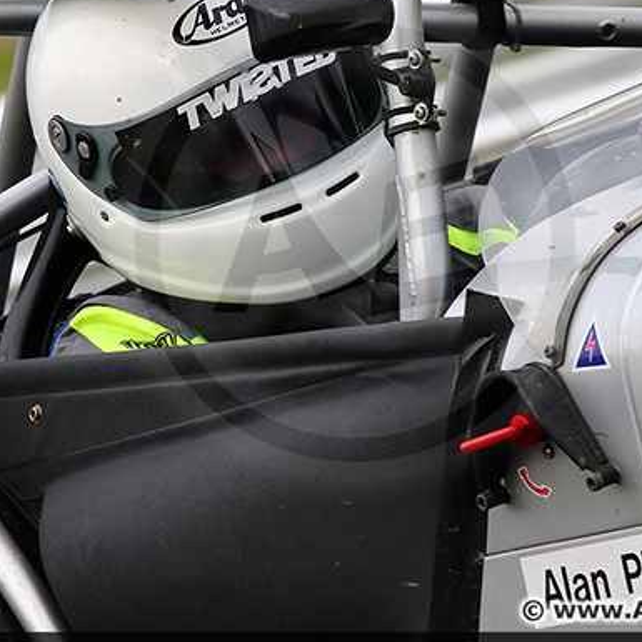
**What distance is the black fabric cover at pixel <242, 476> from the camera at? A rough figure will do.**
About 5 feet

**Give the 3D distance separating the white racing helmet at pixel <207, 147> and the black fabric cover at pixel <242, 476>. A rough figure will do.**
About 1 foot

**Report the depth value at the white racing helmet. A rough figure will do.**
About 5 feet

